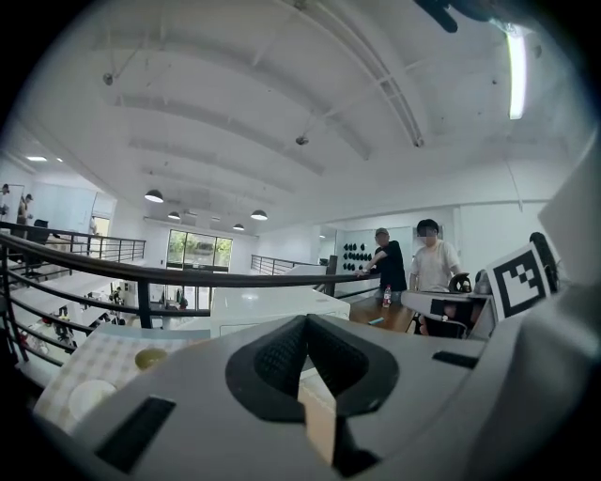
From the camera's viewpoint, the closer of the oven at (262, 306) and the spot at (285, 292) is the oven at (262, 306).
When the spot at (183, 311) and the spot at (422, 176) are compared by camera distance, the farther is the spot at (422, 176).
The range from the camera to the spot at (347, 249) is 5.05 m.
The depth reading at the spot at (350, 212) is 3.00 m.
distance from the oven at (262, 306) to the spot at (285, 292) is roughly 0.20 m
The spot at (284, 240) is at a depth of 5.32 m.
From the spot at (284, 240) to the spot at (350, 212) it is 2.96 m.
